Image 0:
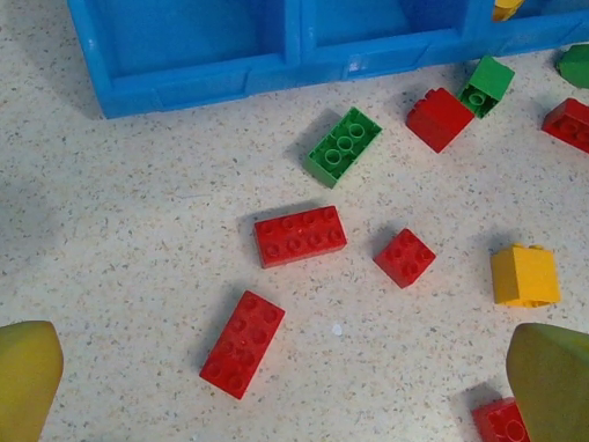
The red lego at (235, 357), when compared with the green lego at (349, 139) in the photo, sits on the left.
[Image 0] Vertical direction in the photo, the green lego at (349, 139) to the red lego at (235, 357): down.
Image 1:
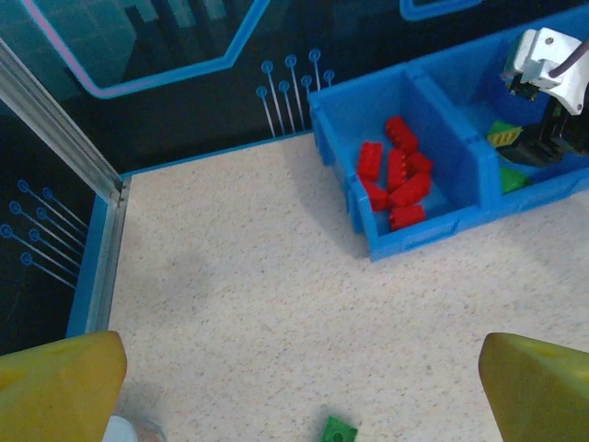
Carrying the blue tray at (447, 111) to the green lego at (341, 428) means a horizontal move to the left in the frame.
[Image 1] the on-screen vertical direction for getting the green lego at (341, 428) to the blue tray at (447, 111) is up
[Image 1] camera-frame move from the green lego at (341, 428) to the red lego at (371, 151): 70 millimeters right, 313 millimeters up and 188 millimeters forward
